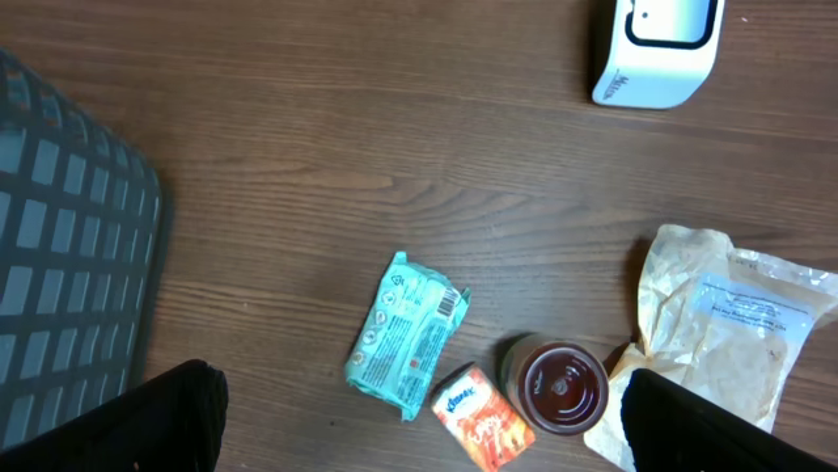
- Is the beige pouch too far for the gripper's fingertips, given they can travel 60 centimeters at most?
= no
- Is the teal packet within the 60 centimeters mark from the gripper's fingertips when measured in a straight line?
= yes
